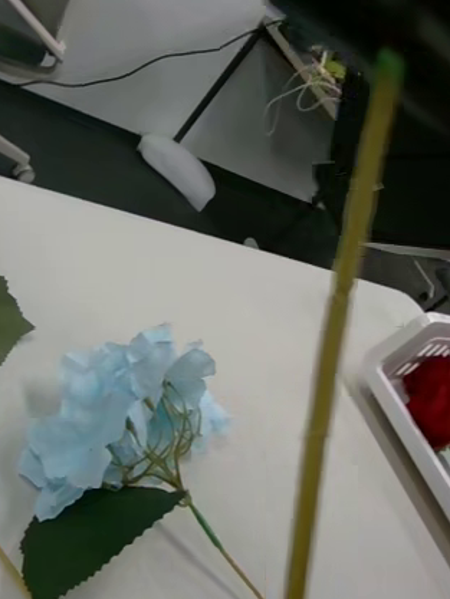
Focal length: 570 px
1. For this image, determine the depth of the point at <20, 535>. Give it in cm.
30.9 cm.
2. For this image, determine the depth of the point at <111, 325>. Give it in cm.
46.9 cm.
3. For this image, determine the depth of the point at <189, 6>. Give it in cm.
199.3 cm.
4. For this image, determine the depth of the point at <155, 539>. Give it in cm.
36.2 cm.
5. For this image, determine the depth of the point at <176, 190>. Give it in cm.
233.4 cm.
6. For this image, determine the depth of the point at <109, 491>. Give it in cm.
31.9 cm.
